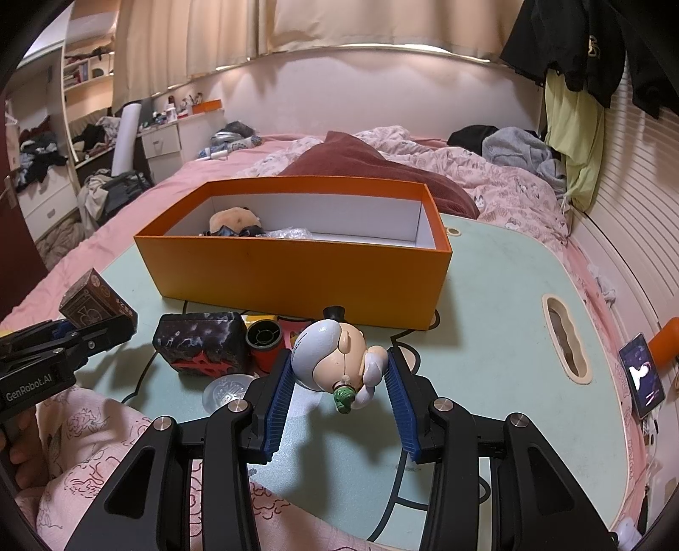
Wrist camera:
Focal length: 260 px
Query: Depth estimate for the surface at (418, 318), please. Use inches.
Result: The depth is 6.8 in.
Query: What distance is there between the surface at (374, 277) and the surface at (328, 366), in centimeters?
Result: It comes to 7.3 cm.
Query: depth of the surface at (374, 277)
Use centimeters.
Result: It's 15.3 cm away.
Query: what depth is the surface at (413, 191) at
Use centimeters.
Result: Estimated at 23.2 cm.
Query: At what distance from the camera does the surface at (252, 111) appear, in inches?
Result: 49.3 in.
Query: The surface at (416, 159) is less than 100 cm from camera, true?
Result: Yes.
